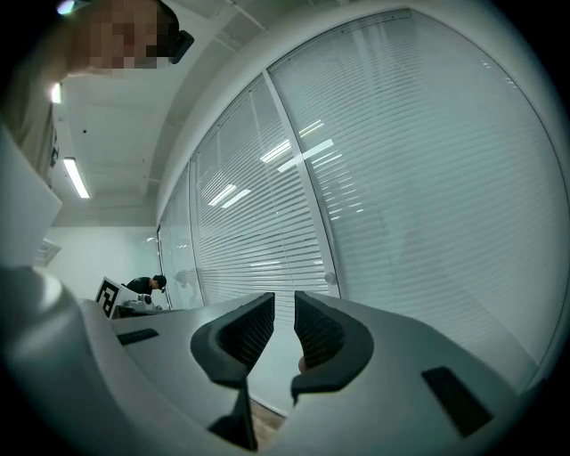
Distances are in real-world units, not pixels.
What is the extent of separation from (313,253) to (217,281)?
0.710 m

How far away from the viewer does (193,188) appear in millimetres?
1097

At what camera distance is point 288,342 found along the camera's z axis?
19.28 inches

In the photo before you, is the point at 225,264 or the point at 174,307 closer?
the point at 225,264

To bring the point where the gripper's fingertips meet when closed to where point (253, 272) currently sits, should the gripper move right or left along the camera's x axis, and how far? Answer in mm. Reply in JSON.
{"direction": "left", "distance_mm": 137}

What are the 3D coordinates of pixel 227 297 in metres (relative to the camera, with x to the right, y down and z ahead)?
(-0.350, 0.456, 0.739)

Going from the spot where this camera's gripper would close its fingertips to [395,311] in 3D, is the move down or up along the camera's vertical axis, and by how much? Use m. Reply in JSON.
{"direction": "down", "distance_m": 0.200}

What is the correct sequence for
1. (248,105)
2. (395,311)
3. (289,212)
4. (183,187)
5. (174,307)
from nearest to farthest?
(395,311)
(289,212)
(248,105)
(183,187)
(174,307)

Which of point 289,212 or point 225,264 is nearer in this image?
point 289,212

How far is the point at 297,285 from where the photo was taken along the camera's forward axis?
0.474 m

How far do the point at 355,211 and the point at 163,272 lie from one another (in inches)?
165.07

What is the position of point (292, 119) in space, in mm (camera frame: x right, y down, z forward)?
(37, -452, 496)

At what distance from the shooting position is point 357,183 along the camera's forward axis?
36.7 cm

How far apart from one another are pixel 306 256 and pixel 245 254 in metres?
0.326

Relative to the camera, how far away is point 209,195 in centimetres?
88.3

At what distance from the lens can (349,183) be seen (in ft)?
1.250

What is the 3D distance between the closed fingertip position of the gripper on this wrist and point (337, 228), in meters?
0.344

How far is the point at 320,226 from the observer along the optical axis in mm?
420

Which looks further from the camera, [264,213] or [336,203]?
[264,213]

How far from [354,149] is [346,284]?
0.427 metres

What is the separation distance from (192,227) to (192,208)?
0.170 metres

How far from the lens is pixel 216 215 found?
31.76 inches

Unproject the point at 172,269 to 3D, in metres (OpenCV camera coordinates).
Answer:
(-1.722, 0.695, 1.673)

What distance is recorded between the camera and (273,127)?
558mm

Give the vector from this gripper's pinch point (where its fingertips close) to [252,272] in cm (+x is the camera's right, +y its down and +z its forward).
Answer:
(-14.2, 17.7, 50.2)

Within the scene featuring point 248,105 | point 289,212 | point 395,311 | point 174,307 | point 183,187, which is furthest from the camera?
point 174,307

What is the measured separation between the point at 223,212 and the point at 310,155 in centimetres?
57.4
